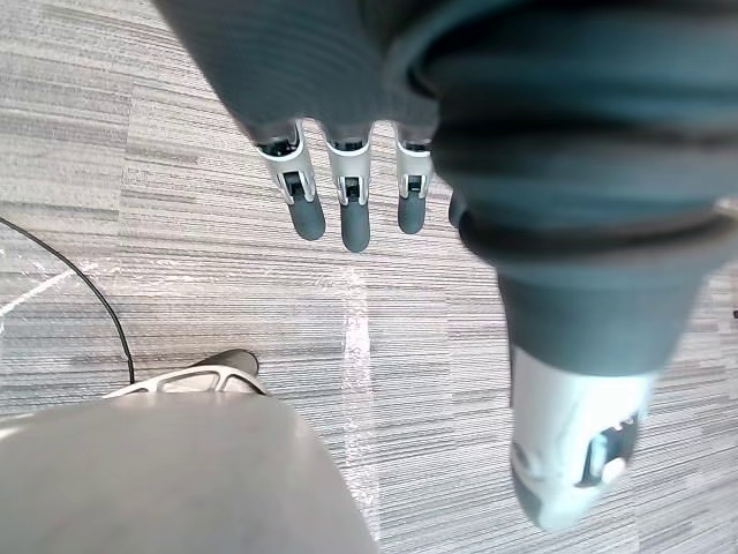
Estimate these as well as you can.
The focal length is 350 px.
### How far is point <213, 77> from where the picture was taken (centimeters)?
7.3 cm

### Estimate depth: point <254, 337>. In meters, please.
0.512 m

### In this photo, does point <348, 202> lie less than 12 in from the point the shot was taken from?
Yes

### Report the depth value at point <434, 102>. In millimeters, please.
64 mm

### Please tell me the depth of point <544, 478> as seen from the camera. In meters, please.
0.066 m

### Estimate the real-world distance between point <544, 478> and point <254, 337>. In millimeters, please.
497 mm

